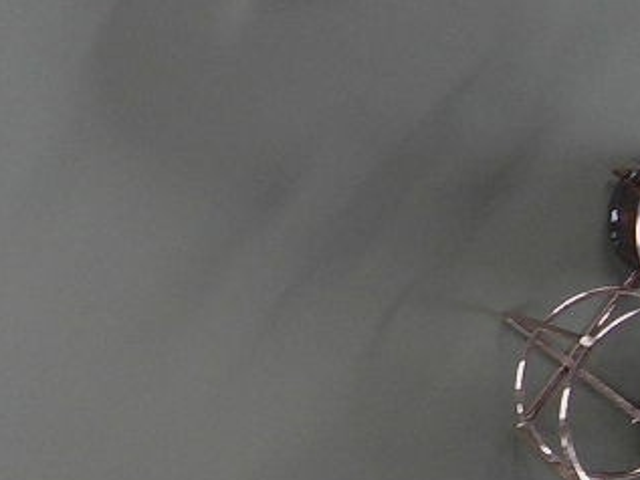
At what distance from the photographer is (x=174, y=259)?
0.418 meters

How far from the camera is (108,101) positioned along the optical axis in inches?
16.21

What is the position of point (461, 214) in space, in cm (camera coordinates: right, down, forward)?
(6.3, -1.1, 42.2)

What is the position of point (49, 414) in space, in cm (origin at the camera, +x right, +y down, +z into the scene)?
(-12.3, 7.9, 42.2)

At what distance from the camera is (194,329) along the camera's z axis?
421 mm

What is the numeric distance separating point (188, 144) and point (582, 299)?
19.0cm

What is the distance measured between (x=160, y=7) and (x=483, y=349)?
0.210m

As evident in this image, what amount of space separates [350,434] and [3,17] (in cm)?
24.2

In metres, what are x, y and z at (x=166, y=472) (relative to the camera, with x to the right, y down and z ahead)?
(-0.070, 0.106, 0.426)

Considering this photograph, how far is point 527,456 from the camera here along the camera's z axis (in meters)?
0.431

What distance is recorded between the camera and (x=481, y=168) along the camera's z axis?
421mm

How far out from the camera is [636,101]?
1.385 ft

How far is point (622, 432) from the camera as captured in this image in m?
0.433

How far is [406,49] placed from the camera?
41.6cm

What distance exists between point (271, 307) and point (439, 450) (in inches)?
3.96

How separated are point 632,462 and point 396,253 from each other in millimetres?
145

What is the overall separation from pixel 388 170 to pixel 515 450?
14.0cm

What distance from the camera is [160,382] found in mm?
423
